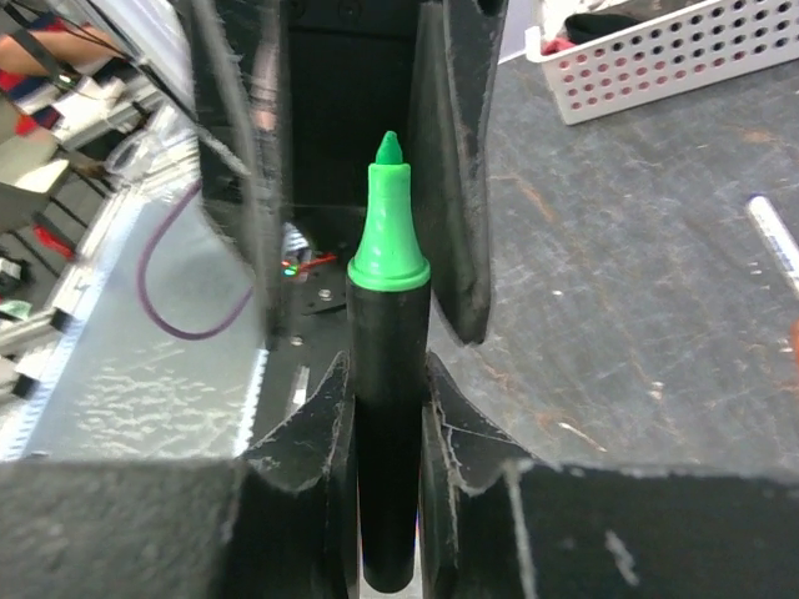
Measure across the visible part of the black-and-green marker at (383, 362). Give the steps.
Actual size ~ 1.4 cm
Opposite edges: (352, 362), (425, 362)
Apparent size = 425 - 352 = 73 px
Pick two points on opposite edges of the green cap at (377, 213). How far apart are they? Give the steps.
Actual size ~ 2.4 cm
Opposite edges: (368, 167), (393, 291)
Apparent size = sqrt((393 - 368)**2 + (291 - 167)**2) = 126 px
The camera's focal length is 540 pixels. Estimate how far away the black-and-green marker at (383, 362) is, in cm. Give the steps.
Depth = focal length * actual size / apparent size = 540 * 1.4 / 73 = 10.4 cm
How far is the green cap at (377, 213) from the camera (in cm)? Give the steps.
Depth = focal length * actual size / apparent size = 540 * 2.4 / 126 = 10.3 cm
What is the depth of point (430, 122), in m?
0.133
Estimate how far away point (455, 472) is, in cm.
7.2
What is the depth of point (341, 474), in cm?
7.4
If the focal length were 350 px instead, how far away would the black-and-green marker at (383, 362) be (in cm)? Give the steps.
Depth = focal length * actual size / apparent size = 350 * 1.4 / 73 = 6.7 cm
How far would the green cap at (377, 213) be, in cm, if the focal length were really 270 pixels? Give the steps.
Depth = focal length * actual size / apparent size = 270 * 2.4 / 126 = 5.1 cm
